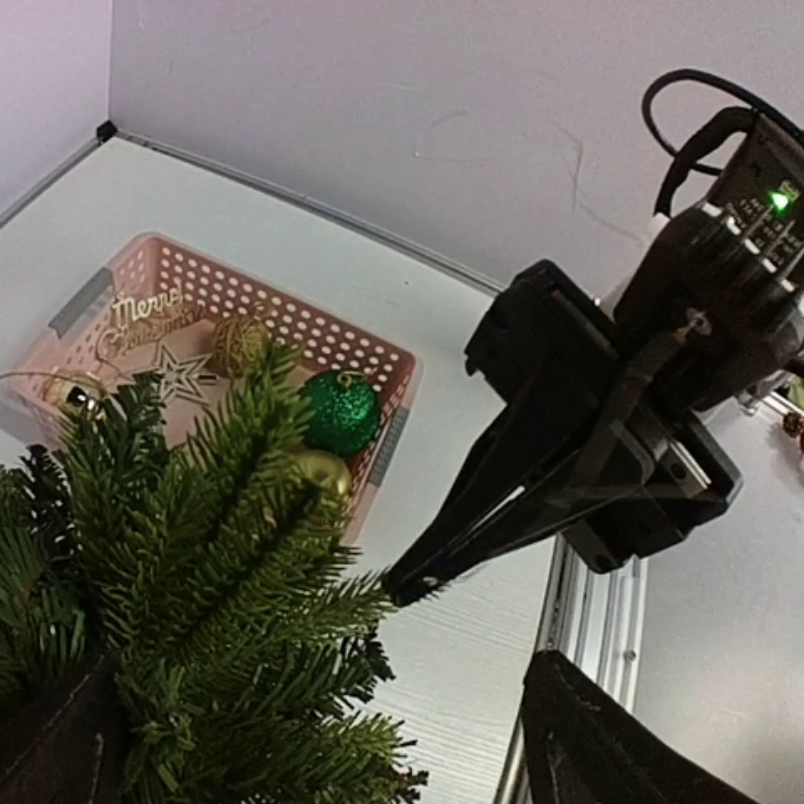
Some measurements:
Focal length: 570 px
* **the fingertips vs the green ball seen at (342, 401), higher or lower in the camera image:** lower
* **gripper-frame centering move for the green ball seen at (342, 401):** right: 1.0 cm, down: 12.2 cm
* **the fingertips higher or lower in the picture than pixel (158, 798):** higher
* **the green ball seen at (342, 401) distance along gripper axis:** 36.5 cm
